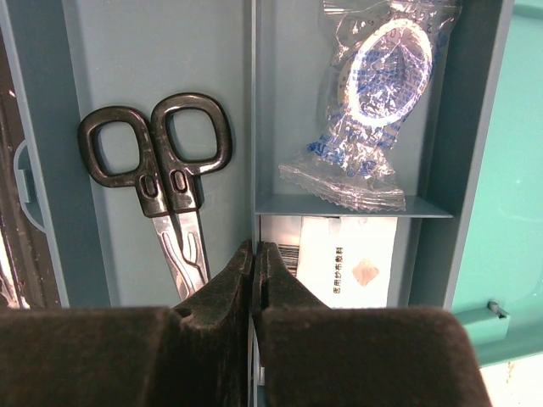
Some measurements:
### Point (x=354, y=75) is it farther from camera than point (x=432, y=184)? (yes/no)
no

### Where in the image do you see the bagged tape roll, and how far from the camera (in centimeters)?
(x=373, y=110), 13.9 cm

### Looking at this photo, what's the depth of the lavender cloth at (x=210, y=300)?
The camera can't see the lavender cloth from here.

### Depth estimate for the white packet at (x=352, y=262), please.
17.4 cm

